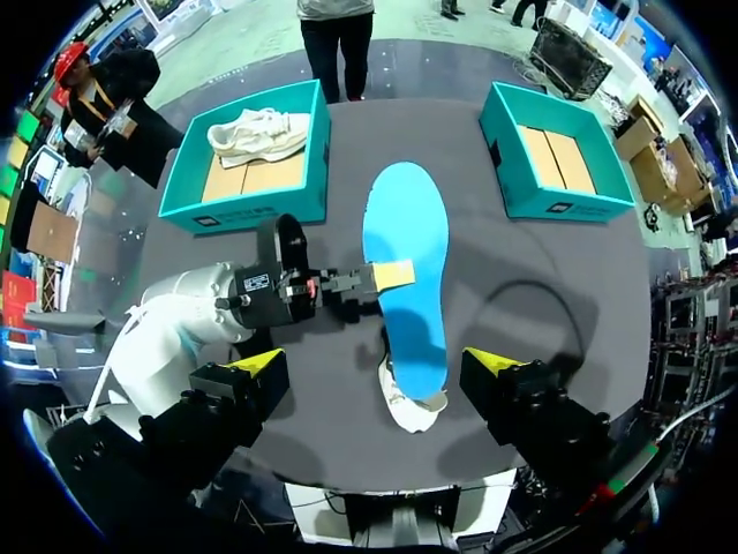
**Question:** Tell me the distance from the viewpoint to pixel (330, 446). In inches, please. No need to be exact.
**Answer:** 16 in

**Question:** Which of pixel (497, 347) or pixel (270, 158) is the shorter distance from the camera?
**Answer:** pixel (497, 347)

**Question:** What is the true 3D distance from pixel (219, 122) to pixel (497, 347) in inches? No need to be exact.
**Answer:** 34 in

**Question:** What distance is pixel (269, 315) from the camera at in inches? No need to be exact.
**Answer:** 9 in

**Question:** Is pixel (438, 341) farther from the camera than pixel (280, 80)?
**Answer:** no

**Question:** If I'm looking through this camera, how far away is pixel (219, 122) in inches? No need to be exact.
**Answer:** 19 in

